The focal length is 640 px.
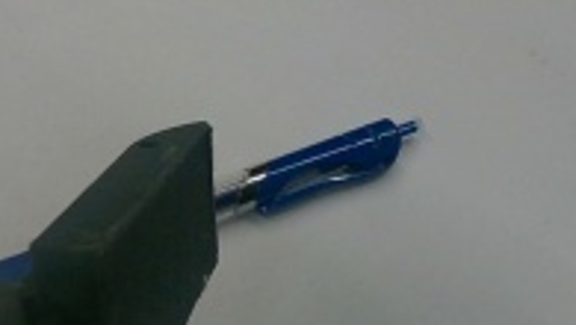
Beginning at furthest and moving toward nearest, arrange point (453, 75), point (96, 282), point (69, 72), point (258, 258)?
1. point (453, 75)
2. point (69, 72)
3. point (258, 258)
4. point (96, 282)

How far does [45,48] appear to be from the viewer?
211 mm

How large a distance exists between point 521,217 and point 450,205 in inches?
0.93

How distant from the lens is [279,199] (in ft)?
0.61

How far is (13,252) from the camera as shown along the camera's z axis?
174mm

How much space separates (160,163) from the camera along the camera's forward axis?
8.6 centimetres

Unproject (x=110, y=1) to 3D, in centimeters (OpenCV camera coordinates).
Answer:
(-5.9, -5.5, 22.5)

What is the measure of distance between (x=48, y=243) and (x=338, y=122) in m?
0.15

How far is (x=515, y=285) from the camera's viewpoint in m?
0.18

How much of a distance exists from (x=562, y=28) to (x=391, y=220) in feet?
0.40

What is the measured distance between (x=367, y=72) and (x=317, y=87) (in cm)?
2.0

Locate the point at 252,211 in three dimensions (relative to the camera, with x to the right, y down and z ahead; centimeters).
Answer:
(-0.9, 1.4, 18.8)

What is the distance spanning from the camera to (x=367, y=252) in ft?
0.61

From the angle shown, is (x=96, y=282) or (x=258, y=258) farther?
(x=258, y=258)

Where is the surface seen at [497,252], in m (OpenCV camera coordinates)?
(0.064, 0.027, 0.191)

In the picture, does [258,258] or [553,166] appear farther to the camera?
[553,166]

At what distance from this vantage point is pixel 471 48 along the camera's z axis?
235mm

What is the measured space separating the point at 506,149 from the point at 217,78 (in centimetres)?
10.0

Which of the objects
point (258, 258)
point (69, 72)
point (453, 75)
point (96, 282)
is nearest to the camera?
point (96, 282)

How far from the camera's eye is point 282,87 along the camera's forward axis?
0.21 m

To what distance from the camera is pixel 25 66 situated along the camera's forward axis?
0.677 ft

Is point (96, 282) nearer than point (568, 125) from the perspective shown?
Yes

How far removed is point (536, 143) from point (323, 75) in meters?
0.08
